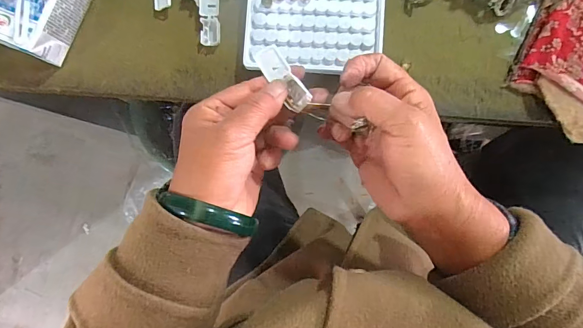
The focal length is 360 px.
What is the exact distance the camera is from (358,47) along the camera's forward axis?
33.7 centimetres

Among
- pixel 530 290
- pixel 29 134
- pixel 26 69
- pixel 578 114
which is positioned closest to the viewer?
pixel 530 290

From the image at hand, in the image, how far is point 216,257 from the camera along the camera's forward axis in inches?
9.65

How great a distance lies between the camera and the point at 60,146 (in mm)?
1082

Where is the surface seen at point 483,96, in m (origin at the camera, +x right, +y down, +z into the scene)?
(0.185, -0.065, 0.342)

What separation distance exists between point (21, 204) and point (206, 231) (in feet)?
3.795

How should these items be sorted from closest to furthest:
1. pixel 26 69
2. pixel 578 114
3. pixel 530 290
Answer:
pixel 530 290 → pixel 578 114 → pixel 26 69

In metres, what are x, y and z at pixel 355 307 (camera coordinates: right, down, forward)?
(0.039, 0.087, 0.223)

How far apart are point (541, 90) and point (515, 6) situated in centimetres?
9.0

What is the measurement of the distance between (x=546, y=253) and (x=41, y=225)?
50.01 inches

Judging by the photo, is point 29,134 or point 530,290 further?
point 29,134

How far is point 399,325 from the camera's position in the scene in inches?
8.81

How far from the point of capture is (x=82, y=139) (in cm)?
107.8

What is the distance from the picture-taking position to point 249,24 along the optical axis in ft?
1.128

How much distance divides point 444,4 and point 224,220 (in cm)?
29.7

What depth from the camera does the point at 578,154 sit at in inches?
14.68

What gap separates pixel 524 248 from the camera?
222 millimetres

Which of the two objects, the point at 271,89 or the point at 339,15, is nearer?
the point at 271,89

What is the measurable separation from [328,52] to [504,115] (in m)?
0.177

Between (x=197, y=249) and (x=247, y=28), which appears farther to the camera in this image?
(x=247, y=28)

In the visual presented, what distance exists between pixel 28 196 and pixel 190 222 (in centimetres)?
114.1

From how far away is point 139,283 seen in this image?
0.747ft

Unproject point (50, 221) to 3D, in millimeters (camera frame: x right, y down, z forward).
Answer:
(-721, 170, 1106)
